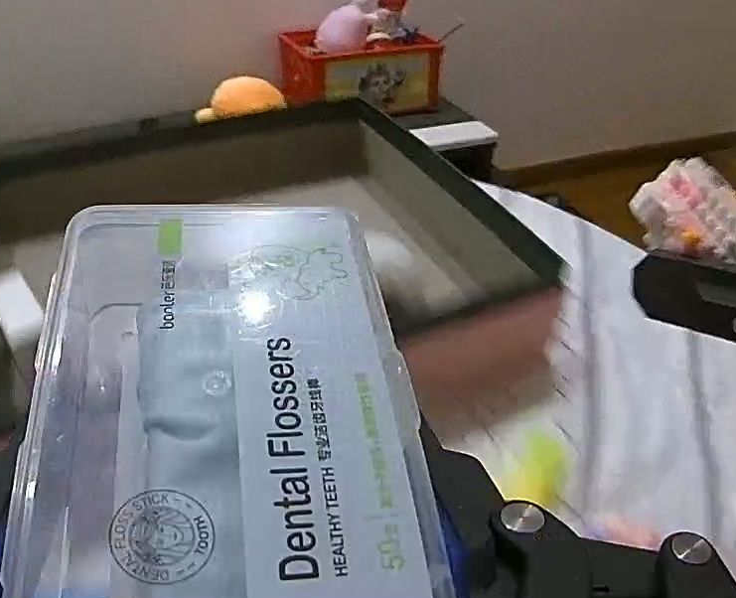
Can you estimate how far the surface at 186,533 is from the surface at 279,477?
1.5 cm.
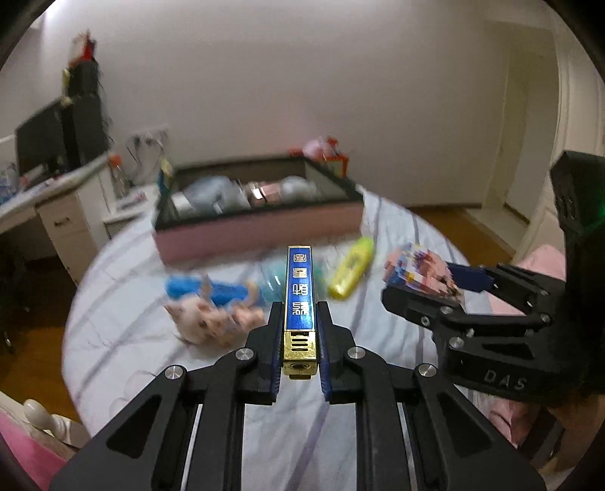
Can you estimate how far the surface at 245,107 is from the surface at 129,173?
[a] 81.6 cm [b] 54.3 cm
[a]
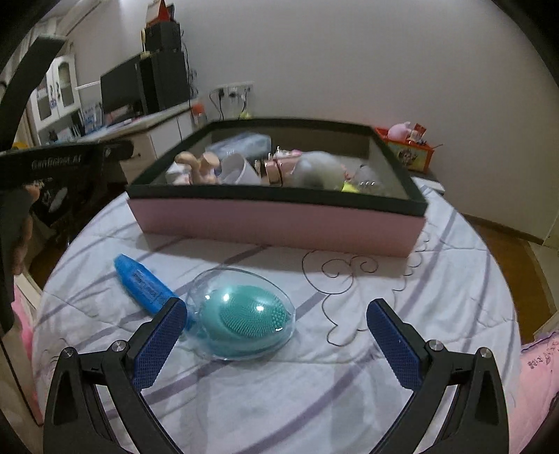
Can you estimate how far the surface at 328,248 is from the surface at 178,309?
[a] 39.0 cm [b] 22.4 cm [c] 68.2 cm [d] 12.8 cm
[d]
